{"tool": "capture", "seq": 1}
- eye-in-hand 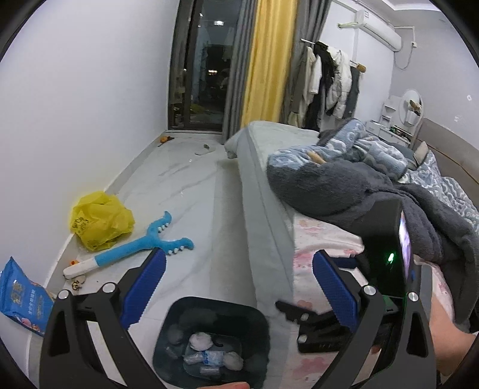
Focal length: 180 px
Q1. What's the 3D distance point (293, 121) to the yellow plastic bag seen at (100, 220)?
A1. 73.6 inches

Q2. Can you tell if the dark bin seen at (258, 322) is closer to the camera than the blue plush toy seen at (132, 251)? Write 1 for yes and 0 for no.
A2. 1

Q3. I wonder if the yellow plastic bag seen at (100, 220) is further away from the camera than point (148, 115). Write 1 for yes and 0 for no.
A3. 0

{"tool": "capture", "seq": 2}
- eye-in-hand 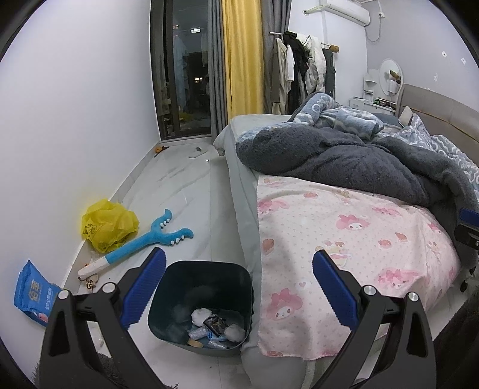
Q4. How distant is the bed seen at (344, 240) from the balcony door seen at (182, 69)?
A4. 99.1 inches

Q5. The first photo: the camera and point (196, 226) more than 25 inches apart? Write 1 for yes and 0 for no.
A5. 1

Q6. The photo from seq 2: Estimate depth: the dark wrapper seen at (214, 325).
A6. 19.3 inches

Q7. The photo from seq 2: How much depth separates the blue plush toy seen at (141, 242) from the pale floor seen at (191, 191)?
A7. 17.6 inches

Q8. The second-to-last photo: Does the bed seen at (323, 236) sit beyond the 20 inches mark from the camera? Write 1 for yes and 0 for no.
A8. 0

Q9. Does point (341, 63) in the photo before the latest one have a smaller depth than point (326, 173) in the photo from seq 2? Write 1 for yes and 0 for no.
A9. 0

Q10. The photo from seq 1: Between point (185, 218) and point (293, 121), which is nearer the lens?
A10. point (185, 218)

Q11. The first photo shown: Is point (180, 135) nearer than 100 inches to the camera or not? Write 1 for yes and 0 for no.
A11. 1

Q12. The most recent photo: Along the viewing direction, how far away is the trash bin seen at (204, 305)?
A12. 22.1 inches

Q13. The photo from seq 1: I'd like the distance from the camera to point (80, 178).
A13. 26.5 inches

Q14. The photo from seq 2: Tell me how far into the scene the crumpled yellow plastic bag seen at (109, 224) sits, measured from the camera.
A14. 30.1 inches

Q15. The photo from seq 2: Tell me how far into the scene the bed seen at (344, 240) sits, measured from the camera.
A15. 10.0 inches

